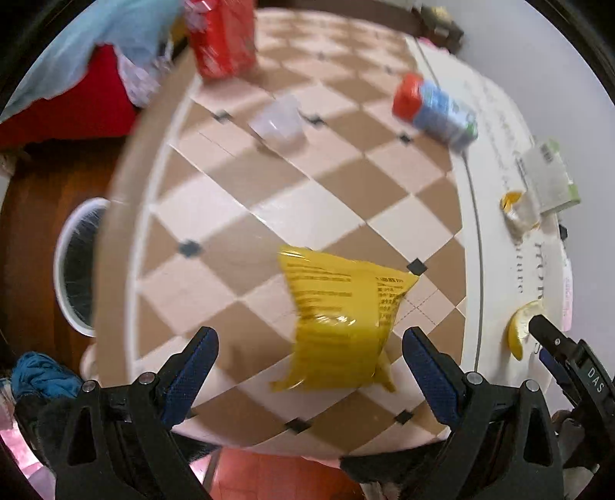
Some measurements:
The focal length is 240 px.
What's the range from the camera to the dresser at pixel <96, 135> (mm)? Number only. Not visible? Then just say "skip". skip
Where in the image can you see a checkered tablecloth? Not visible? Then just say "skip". <238, 200>
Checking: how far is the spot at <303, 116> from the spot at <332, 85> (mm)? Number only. 58
